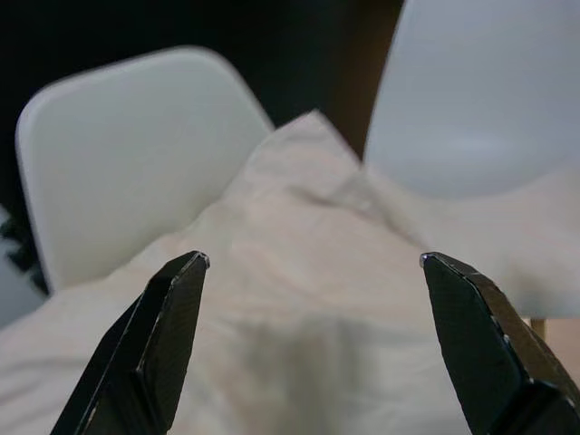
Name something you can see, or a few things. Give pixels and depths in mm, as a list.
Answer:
- pillow (299,299): 370 mm

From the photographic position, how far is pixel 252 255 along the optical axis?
39.8 cm

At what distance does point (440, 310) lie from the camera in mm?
102

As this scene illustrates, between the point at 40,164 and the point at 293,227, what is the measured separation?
10.78 inches

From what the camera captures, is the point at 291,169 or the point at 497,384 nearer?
the point at 497,384

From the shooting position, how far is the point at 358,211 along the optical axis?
448 mm

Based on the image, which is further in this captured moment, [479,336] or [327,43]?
[327,43]

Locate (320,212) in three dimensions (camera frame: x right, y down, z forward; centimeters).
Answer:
(3.5, -0.6, 43.2)

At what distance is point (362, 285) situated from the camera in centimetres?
38.4

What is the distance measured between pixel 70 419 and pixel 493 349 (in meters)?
0.077

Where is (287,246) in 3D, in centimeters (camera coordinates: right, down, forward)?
(-0.1, 3.0, 40.5)

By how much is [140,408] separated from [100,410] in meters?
0.010

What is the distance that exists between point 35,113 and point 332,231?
331 mm

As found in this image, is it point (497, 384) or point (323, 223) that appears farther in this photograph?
point (323, 223)

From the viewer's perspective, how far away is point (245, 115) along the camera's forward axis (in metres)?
0.489

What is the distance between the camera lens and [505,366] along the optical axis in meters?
0.072

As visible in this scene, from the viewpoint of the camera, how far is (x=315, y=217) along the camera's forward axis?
16.86 inches

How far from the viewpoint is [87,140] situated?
16.84 inches
